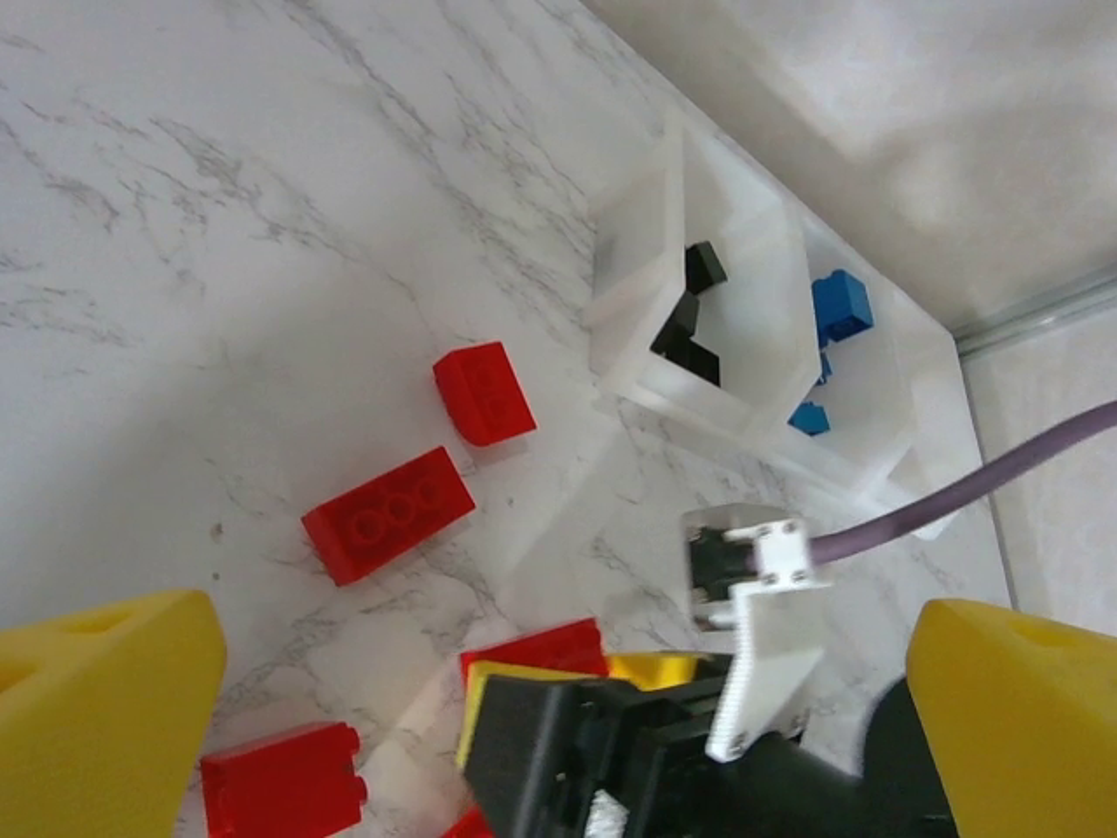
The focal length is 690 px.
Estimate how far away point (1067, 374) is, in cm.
78.3
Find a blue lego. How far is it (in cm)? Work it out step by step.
Location: (843, 313)
Edges: (832, 273), (847, 336)
Apparent size = √((847 - 832)² + (336 - 273)²) = 65 px
Real size ≈ 4.8 cm
Distance = focal length · real size / apparent size = 690 · 4.8 / 65 = 51.0 cm
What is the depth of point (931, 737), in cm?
9.3
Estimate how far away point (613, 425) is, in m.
0.41
